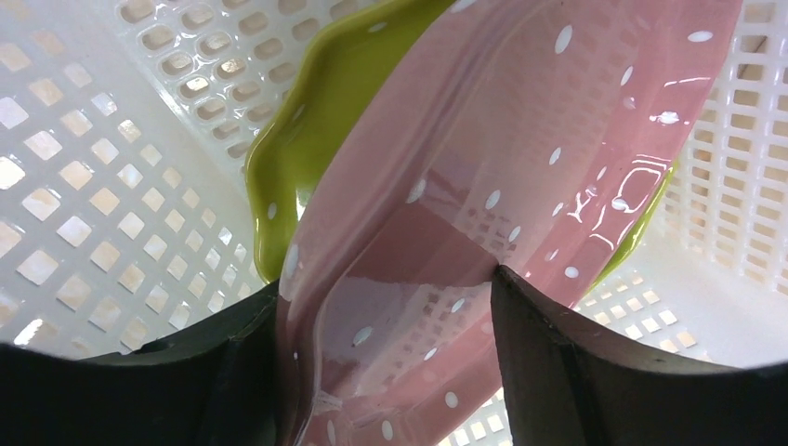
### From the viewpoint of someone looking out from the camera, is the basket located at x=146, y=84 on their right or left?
left

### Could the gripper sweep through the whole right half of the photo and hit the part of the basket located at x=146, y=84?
no

